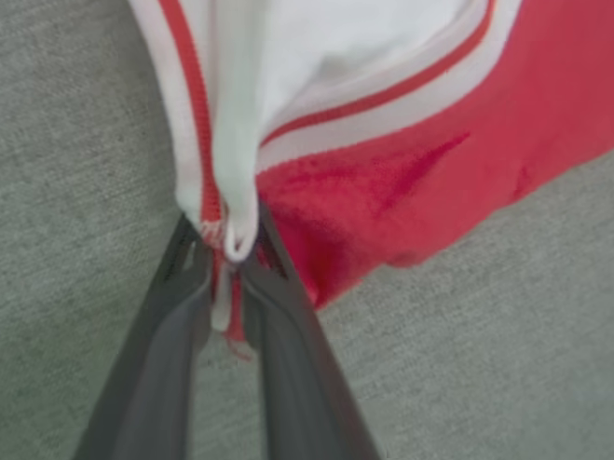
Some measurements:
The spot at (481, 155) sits 4.9 inches from the camera.
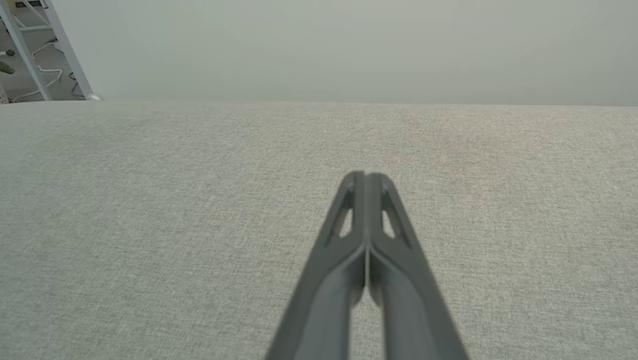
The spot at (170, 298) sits 10.3 inches from the camera.
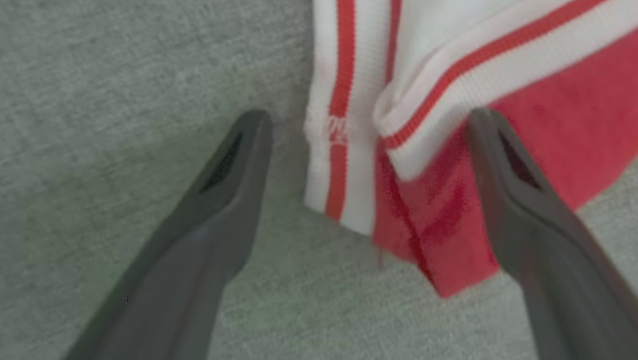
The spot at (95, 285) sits 4.8 inches from the camera.
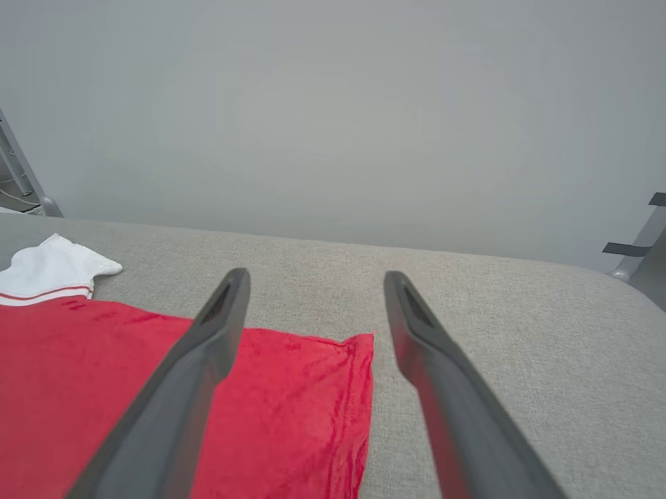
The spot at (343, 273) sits 15.1 inches from the camera.
